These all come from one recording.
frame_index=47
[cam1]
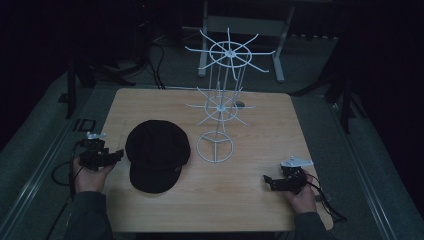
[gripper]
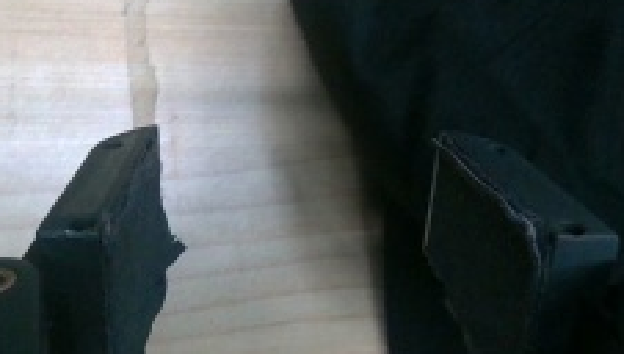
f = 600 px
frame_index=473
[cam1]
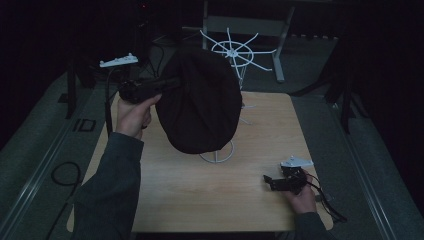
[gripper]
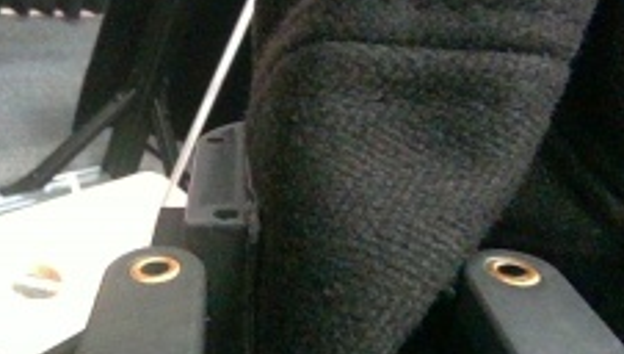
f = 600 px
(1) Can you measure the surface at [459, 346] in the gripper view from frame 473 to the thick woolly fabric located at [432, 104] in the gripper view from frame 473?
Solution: about 31 mm
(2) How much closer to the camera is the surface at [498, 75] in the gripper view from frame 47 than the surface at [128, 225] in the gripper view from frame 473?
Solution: 450 mm
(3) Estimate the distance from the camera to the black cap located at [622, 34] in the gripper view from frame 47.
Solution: about 183 mm
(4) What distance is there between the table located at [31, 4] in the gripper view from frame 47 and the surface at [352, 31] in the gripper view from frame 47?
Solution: about 111 mm
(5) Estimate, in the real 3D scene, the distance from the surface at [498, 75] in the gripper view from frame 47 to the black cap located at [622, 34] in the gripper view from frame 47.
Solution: about 39 mm
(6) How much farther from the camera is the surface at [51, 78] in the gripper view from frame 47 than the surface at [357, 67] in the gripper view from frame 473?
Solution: 109 mm
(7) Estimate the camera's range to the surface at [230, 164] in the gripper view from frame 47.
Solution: about 187 mm
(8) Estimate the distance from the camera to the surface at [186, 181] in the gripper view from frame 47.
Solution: about 182 mm
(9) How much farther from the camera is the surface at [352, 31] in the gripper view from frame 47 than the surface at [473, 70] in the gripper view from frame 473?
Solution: 91 mm
